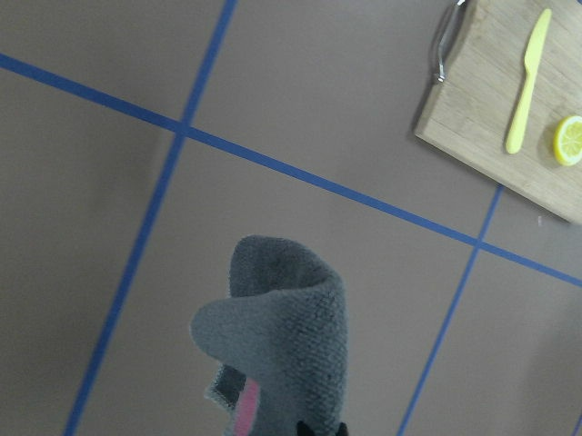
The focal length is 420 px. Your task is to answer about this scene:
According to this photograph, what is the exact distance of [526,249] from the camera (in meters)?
0.587

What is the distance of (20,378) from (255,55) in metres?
0.354

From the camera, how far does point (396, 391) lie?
1.776 feet

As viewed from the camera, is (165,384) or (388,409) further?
(388,409)

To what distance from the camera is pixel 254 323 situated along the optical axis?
15.5 cm

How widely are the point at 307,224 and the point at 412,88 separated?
7.49 inches

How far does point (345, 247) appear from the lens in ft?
1.543

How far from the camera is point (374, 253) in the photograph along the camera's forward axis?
1.599 ft

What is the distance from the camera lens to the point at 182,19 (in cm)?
36.3

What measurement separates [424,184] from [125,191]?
0.327 m

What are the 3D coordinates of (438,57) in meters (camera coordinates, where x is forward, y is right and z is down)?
(0.465, 0.162, -0.179)

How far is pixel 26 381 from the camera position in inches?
14.46

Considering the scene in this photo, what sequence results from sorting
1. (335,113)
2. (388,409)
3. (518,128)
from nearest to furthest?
(335,113) < (518,128) < (388,409)

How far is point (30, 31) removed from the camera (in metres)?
0.323

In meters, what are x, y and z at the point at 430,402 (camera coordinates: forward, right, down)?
(0.569, 0.187, 0.246)

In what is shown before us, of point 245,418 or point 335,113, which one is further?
point 335,113

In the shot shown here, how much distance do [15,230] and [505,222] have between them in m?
0.553

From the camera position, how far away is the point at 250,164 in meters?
0.411

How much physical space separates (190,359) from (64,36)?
30.9 cm

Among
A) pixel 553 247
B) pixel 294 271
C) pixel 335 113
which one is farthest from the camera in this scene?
pixel 553 247

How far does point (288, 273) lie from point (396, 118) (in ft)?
1.078

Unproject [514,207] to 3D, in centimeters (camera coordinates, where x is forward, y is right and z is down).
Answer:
(56.2, 29.6, -1.7)

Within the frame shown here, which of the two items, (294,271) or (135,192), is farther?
(135,192)
